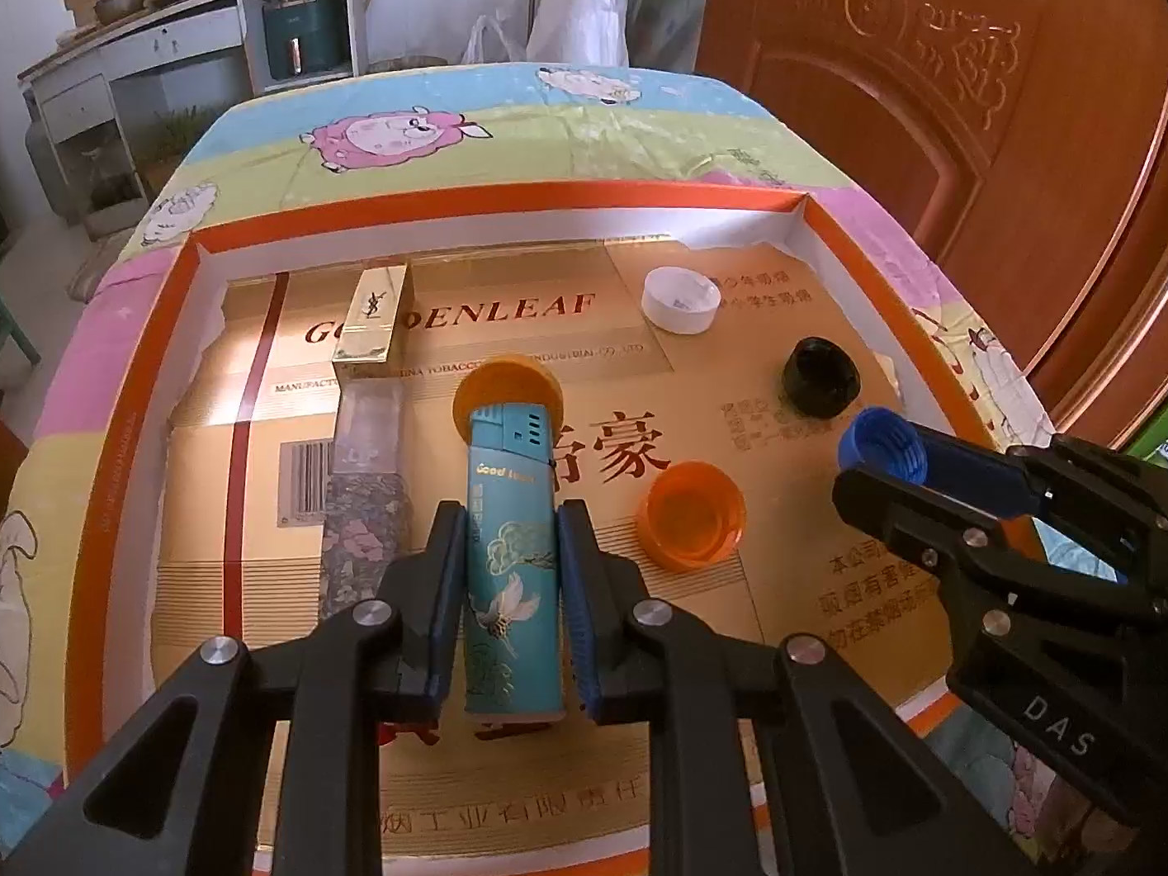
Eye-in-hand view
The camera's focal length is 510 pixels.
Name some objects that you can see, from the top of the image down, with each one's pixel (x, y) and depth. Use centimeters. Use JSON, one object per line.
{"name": "white plastic bag", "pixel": [489, 41], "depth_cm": 100.7}
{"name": "white bottle cap", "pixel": [677, 300], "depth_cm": 18.3}
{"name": "orange bottle cap", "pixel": [513, 378], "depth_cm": 13.8}
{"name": "black bottle cap", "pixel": [820, 379], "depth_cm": 16.2}
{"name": "orange bottle cap", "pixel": [692, 517], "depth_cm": 13.4}

